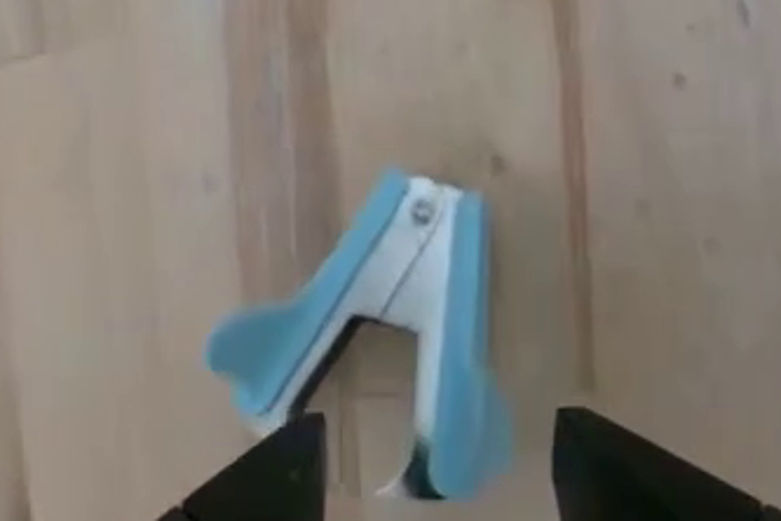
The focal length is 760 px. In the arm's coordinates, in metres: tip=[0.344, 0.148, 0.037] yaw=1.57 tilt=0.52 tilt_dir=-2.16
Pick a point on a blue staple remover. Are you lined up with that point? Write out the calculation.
Blue staple remover: at (399, 278)
Where the gripper would land: (481, 409)
Error right in the image ≈ -0.014 m
Error up in the image ≈ 0.022 m
Image right, in the arm's axes = (cos(yaw), sin(yaw)) = (cos(1.57), sin(1.57)) = (0.001, 1.000)
Image up, in the arm's axes = (-sin(yaw), cos(yaw)) = (-1.000, 0.001)
Move = error right × image right + error up × image up = -0.014 × (0.001, 1.000) + 0.022 × (-1.000, 0.001) = (-0.022, -0.014) m
New position = tip + move = (0.344, 0.148) + (-0.022, -0.014) = (0.322, 0.134) m
Length of the move = √((-0.022)² + (-0.014)²) = 0.026 m
Lined up (within 0.02 m)? 0.026 ≥ 0.02, so no
